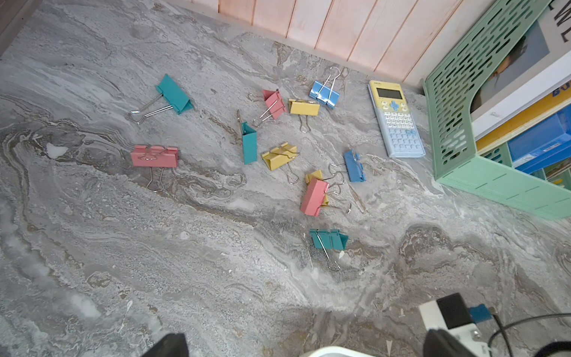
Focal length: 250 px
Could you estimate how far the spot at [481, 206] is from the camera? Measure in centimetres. Approx. 46.6 cm
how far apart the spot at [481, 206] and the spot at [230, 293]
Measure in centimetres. Approx. 48.9 cm
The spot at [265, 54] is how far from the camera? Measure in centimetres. Approx. 48.5 cm
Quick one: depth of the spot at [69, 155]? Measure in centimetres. Approx. 33.2 cm
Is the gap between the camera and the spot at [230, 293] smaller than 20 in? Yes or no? Yes
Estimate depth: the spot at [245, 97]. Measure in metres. Approx. 0.433 m
